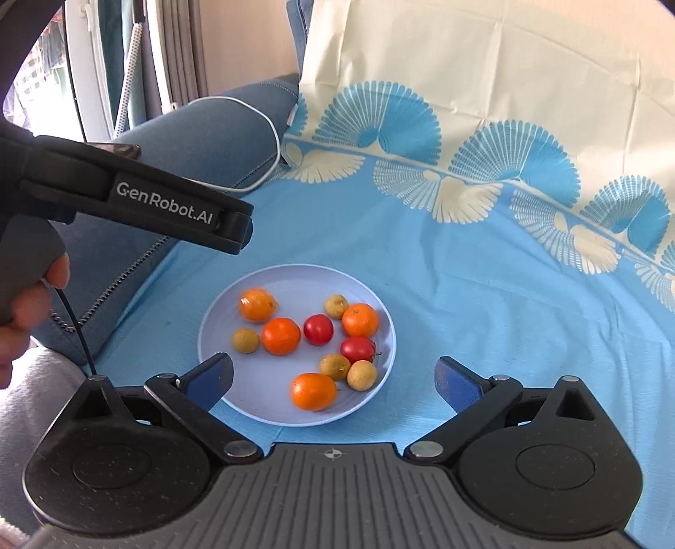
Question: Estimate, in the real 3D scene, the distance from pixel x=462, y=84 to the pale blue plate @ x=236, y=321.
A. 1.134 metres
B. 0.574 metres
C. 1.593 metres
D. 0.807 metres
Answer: B

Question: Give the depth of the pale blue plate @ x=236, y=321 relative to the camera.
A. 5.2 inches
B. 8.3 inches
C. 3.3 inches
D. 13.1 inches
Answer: D

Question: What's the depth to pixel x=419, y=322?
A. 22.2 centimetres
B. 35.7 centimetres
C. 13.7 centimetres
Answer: B

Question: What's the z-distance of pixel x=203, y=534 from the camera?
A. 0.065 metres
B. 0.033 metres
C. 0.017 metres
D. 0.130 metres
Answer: B

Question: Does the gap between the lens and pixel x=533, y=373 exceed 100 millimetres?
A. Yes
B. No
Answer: A

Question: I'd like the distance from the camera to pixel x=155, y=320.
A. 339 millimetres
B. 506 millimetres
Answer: A

